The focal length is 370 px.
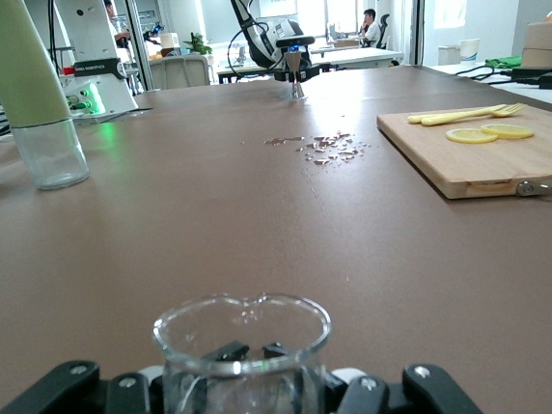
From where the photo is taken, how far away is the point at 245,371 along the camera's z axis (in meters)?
0.106

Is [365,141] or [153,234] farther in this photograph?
[365,141]

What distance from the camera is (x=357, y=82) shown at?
47.31 inches

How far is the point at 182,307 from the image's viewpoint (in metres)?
0.234

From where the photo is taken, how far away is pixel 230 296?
23.9cm

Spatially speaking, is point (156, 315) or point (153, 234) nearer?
point (156, 315)

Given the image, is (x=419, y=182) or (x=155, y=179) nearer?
(x=419, y=182)

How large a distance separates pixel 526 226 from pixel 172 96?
131.5 centimetres

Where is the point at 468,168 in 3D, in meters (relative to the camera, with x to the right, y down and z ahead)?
(0.190, -0.038, 0.363)

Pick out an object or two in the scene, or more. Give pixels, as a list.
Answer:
- beaker (241, 365)

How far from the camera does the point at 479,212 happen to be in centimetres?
31.4

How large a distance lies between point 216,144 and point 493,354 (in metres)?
0.535

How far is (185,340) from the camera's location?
18.5cm

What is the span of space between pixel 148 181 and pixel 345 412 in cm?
43.7

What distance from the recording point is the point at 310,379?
0.115 m

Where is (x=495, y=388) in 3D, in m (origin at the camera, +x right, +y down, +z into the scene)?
(0.098, 0.081, 0.162)

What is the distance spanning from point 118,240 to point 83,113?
795 mm

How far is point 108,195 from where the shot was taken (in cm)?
45.5
